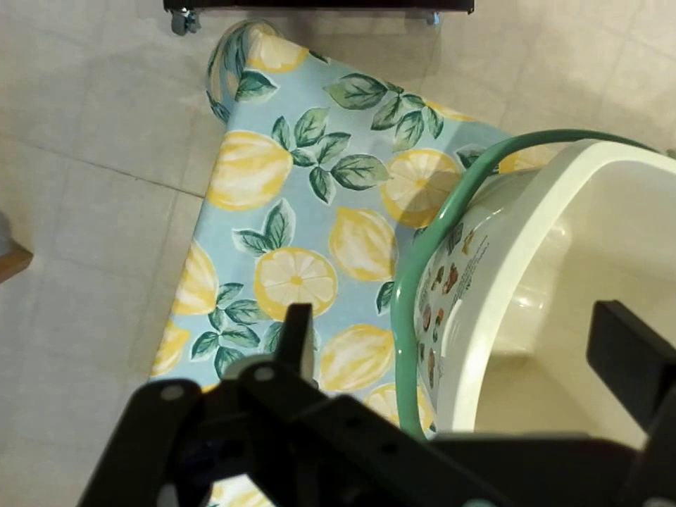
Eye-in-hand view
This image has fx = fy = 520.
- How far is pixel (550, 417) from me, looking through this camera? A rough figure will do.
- 44 centimetres.
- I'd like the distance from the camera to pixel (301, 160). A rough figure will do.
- 48 centimetres.
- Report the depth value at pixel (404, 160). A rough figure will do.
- 49 centimetres.
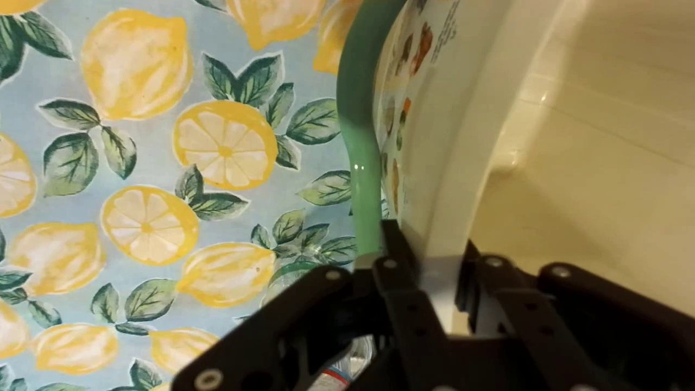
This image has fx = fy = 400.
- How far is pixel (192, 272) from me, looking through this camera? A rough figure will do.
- 37 centimetres.
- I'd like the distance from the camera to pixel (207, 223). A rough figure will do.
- 35 centimetres.
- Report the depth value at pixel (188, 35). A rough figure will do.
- 28 centimetres.
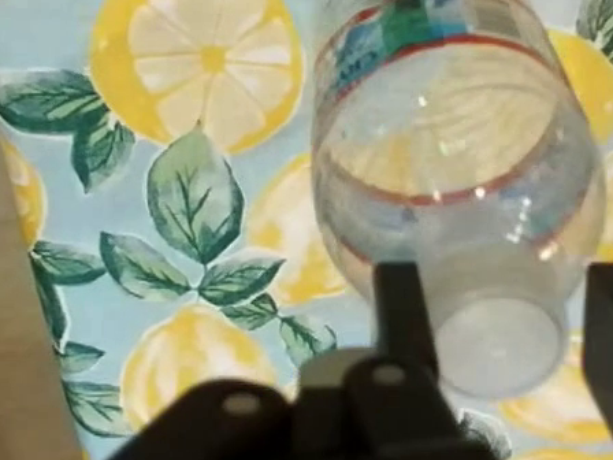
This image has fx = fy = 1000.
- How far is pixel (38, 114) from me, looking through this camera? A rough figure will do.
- 36 centimetres.
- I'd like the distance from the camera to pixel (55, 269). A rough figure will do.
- 40 centimetres.
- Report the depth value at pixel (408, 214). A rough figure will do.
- 19 centimetres.
